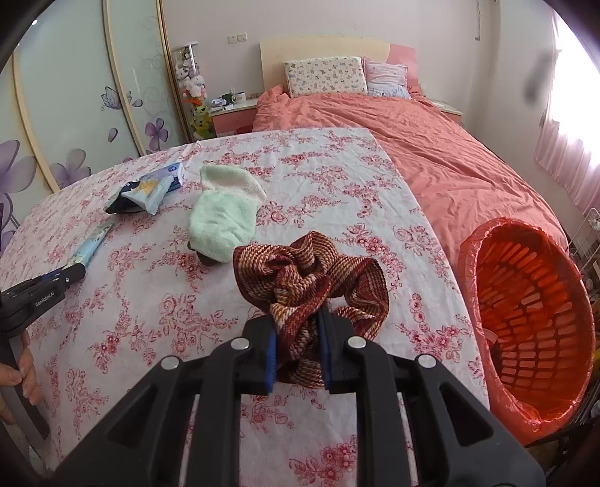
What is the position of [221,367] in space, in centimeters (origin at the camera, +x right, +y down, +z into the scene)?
(-2.5, 4.0, 6.4)

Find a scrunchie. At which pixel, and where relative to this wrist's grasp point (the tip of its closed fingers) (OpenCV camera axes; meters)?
[311,277], offset (0.005, -0.020, -0.017)

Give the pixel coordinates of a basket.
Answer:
[525, 318]

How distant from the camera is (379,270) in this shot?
0.415ft

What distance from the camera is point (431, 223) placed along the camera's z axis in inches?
21.47

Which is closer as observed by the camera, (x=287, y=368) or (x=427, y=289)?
(x=287, y=368)

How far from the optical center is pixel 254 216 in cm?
21.3

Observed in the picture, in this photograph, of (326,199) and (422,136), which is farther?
(422,136)

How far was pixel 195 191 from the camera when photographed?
0.887 ft

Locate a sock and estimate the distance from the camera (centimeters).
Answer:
(225, 217), 18.6 centimeters

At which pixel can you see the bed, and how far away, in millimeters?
[319,180], 265 millimeters

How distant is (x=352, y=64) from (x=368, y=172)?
1.941 metres

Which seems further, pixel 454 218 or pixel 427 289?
pixel 454 218

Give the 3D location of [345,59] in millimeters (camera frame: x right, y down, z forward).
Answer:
(407, -1600, 1480)

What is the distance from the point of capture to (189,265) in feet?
0.623

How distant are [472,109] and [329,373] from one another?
3321mm

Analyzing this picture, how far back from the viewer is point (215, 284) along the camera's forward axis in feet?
0.573

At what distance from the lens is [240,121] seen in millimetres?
1699

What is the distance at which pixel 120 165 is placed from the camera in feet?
1.327

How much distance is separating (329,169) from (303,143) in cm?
9.6

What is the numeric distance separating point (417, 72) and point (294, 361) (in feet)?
8.465
